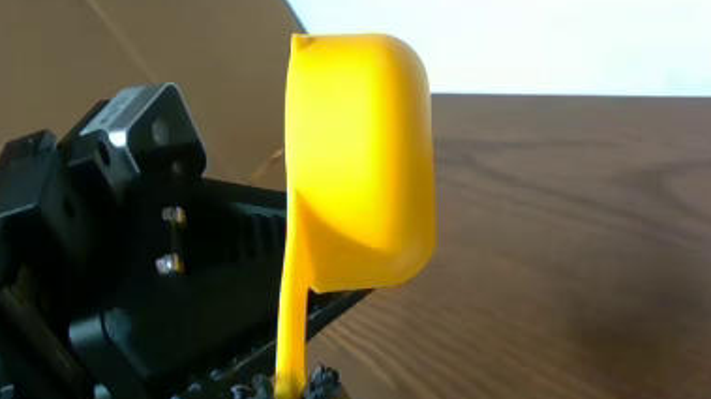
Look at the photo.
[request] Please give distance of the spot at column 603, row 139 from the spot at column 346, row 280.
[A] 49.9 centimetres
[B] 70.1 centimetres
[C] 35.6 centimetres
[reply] [A]
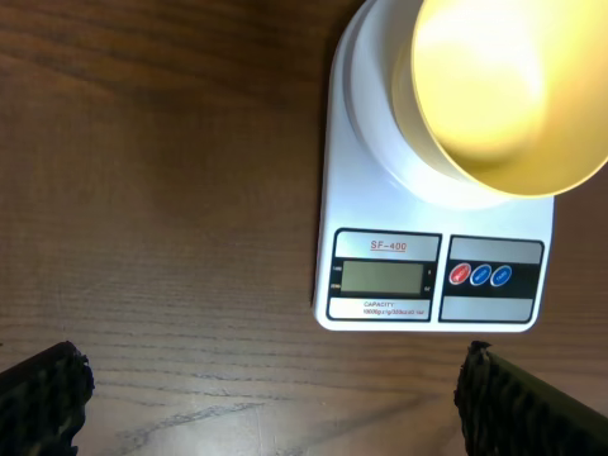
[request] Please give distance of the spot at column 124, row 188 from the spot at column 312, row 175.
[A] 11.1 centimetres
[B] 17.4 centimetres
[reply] [A]
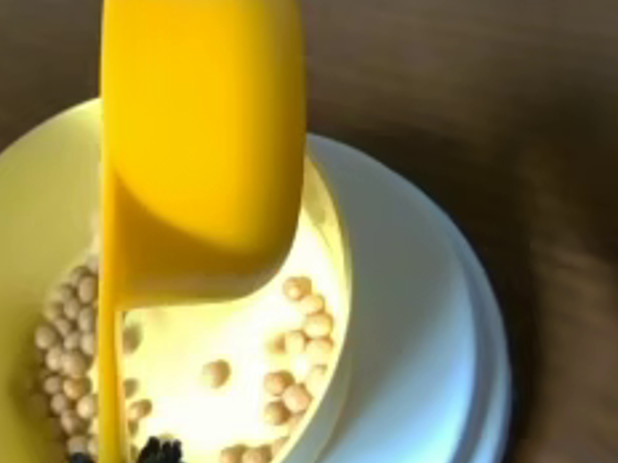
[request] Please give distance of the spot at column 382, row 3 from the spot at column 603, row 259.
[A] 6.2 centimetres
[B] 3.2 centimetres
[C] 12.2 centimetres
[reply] [C]
